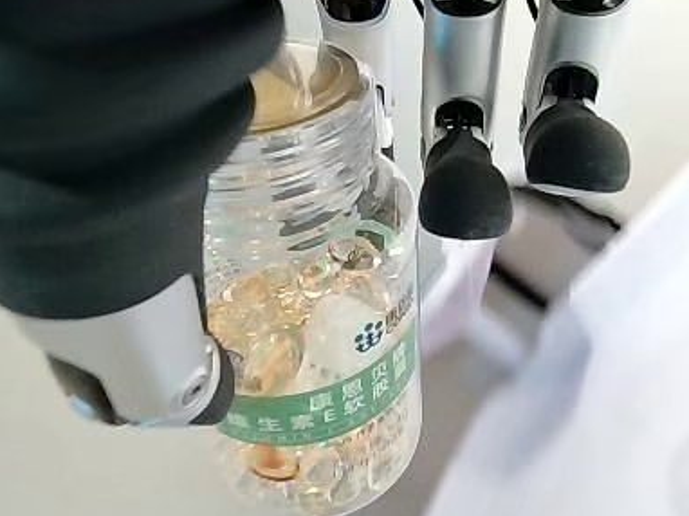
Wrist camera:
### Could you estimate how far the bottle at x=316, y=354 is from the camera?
0.108 metres or so.

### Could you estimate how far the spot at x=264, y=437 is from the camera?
0.115 metres or so.

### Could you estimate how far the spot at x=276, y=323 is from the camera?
0.106 metres or so.

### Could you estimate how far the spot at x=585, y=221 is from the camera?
0.497 metres or so.

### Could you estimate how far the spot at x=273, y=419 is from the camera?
0.113 metres or so.

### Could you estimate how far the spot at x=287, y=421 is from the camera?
0.113 metres or so.

